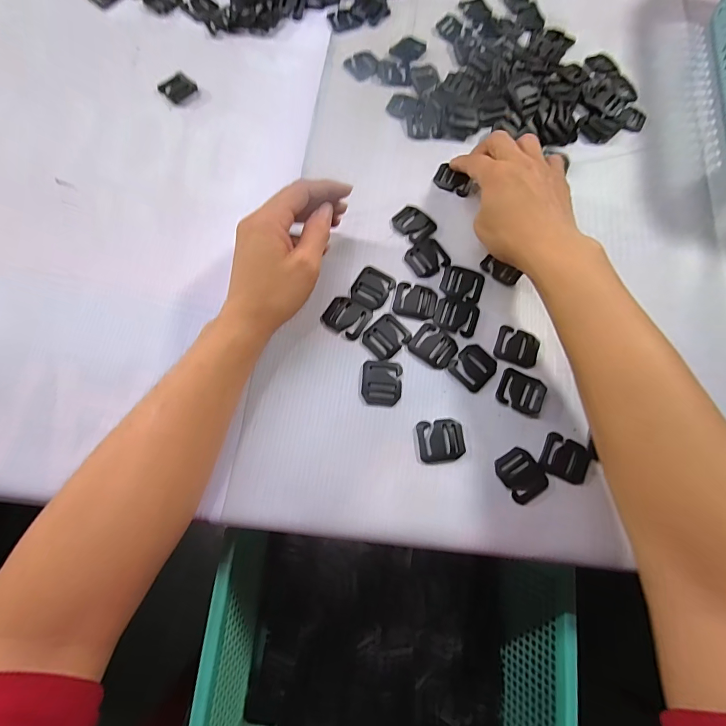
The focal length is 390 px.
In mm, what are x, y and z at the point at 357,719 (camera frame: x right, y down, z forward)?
(-5, 330, 358)

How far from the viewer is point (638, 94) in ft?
1.34

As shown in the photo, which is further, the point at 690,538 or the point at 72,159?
the point at 72,159

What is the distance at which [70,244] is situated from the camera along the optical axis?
0.33m

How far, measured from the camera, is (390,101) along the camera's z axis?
1.275ft

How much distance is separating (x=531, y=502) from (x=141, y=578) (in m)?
0.26

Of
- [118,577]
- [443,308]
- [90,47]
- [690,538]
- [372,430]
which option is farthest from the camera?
[90,47]

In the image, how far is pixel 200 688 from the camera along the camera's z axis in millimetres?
295

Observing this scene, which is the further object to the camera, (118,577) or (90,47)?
(90,47)

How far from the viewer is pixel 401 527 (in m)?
0.27

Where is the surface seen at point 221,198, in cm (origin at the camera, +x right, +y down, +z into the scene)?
(-12.8, -14.9, 35.1)

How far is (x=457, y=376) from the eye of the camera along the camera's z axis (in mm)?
306

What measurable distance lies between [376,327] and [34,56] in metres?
0.47

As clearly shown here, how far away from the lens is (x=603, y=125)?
38.6 centimetres

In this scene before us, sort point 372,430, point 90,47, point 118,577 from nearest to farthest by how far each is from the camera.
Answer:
point 118,577, point 372,430, point 90,47

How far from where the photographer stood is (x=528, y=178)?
28.3 centimetres

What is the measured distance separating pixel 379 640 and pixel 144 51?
0.64 metres

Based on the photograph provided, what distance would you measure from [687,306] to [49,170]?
57.6 centimetres

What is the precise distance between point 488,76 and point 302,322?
323mm

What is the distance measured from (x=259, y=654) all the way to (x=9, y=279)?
1.334ft

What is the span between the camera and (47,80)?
39.1 centimetres

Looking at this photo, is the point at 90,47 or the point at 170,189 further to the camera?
the point at 90,47

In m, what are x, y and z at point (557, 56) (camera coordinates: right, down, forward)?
(0.202, -0.319, 0.402)
